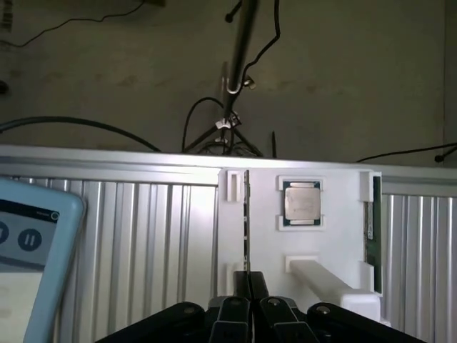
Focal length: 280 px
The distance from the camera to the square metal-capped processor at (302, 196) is 32.8cm.
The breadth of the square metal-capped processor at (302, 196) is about 4.2cm.
